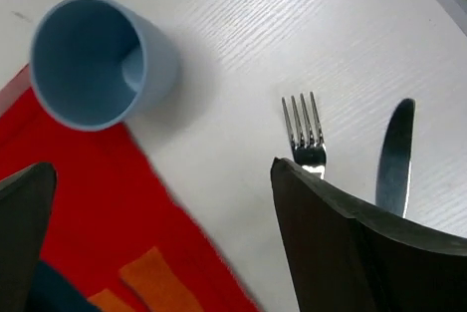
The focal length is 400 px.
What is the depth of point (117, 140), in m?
0.334
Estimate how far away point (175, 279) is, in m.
0.328
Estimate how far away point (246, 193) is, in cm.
31.4
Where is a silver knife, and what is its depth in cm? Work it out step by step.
Position in the image: (394, 168)
Opposite edges: (381, 155), (409, 158)
Size in pixels = sqrt((409 - 381)^2 + (158 - 155)^2) = 28 px
True size ≈ 1.9 cm
Depth = focal length * true size / size in pixels = 400 * 1.9 / 28 = 27.1 cm
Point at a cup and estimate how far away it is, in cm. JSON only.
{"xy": [105, 65], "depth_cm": 31.5}
